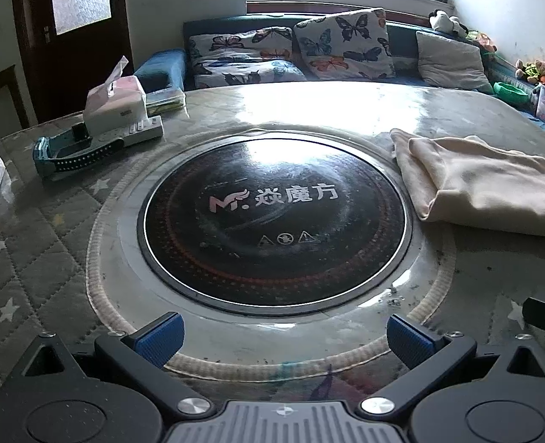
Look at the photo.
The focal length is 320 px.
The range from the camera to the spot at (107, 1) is 65.4 inches.
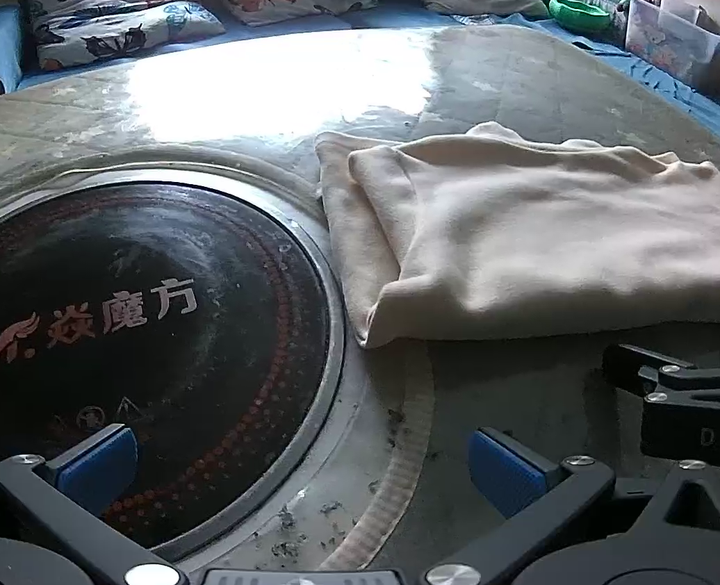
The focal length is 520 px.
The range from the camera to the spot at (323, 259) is 10.0 inches.
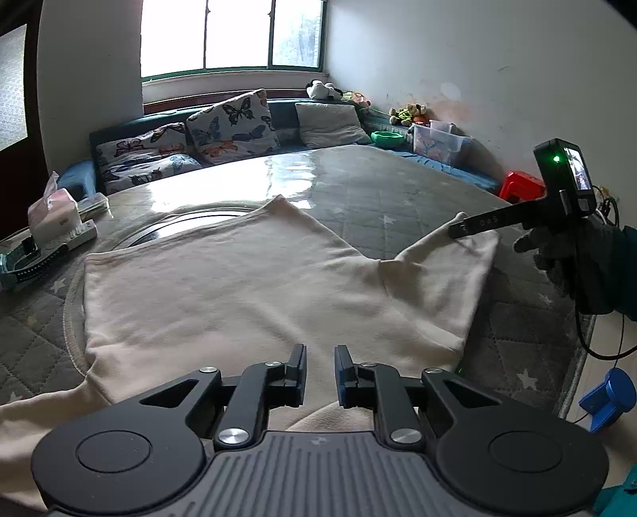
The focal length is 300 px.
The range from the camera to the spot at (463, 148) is 73.0 inches.
